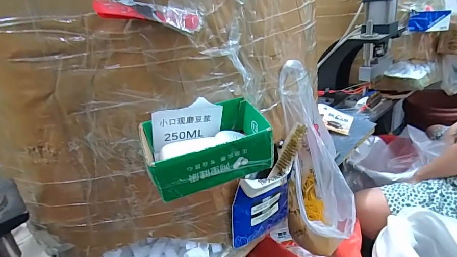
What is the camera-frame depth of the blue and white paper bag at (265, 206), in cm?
53.6
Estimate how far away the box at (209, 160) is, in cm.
37.9
